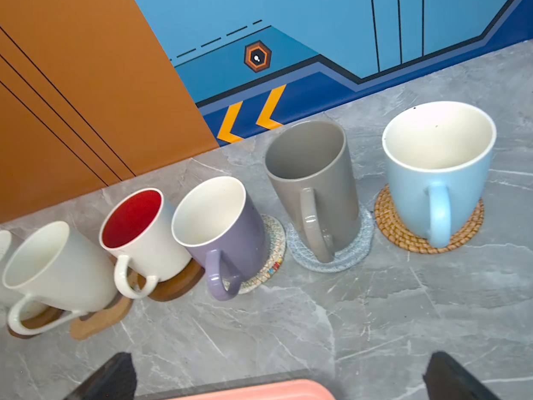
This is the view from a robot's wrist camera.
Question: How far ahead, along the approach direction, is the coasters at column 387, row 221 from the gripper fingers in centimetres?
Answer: 21.8 centimetres.

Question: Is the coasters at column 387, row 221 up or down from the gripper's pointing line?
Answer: Down.

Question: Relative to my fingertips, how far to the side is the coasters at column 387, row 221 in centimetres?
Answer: Right 12.0 centimetres.

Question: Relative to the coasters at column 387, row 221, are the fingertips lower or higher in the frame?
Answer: Lower.

